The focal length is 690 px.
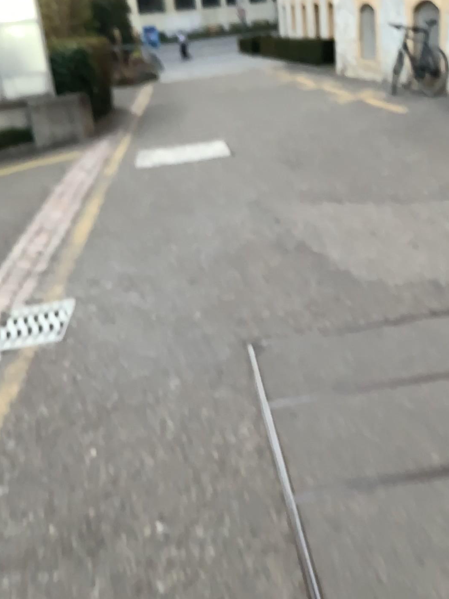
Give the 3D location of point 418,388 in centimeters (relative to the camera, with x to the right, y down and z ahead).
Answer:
(72, 33, 256)

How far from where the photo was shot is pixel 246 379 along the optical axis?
2.81 m

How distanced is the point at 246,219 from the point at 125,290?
4.22 feet

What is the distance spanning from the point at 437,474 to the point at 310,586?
573 millimetres

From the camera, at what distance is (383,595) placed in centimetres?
171

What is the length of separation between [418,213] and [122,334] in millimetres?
2254

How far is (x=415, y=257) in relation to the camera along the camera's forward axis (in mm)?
3807

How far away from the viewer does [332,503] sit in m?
2.04

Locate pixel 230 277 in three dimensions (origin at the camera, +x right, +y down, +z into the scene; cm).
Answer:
(4, -13, 390)

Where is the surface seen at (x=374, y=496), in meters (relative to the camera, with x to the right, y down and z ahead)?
(0.44, 0.58, 2.04)

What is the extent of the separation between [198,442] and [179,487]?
0.79ft

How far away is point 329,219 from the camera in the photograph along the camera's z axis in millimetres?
4640

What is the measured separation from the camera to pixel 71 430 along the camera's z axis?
8.67 ft

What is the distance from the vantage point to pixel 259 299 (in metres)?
3.56

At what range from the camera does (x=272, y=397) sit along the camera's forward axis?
104 inches

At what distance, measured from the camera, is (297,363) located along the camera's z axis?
288 centimetres

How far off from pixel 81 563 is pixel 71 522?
192 millimetres
